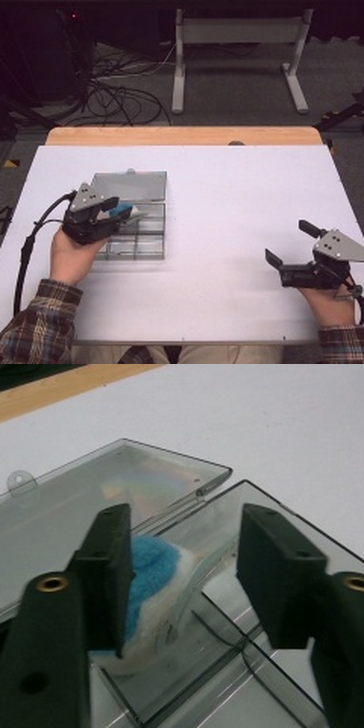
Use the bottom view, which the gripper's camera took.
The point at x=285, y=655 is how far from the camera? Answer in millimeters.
171 mm.

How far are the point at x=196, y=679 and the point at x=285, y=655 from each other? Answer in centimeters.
5.1 cm.

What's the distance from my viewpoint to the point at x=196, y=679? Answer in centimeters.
15.0 cm.

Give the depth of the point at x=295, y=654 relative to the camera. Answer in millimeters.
172 mm.

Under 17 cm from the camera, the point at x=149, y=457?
Nope.

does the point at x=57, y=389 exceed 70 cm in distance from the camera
Nope.

